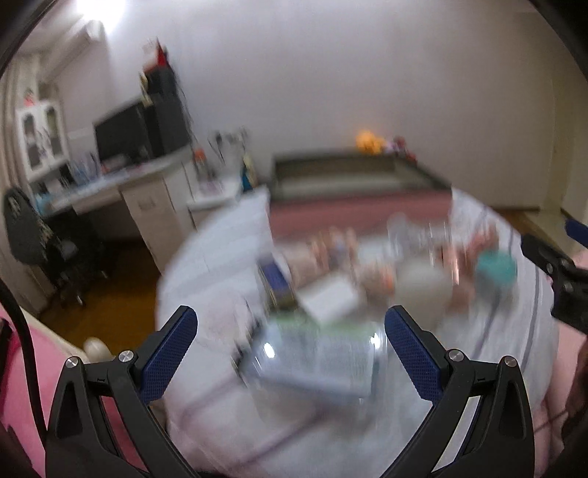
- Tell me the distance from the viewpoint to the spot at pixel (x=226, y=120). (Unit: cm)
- Looks like 123.8 cm.
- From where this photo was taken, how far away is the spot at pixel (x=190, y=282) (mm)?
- It's about 235 mm away.
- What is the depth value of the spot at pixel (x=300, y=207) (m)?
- About 0.272 m.
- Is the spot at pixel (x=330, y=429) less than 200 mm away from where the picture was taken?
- Yes
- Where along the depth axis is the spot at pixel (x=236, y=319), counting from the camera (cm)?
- That's 18.9 cm.
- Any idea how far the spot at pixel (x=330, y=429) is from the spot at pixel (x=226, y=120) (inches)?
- They're about 58.8 in apart.
